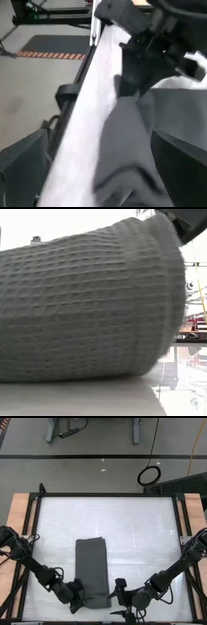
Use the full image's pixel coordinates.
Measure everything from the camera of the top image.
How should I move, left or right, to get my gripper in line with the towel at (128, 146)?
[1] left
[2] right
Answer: [2] right
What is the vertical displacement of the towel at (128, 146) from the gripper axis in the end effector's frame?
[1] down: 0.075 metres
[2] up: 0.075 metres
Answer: [1] down: 0.075 metres
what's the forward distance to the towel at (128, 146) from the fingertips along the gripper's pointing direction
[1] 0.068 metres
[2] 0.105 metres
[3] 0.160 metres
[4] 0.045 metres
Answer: [2] 0.105 metres
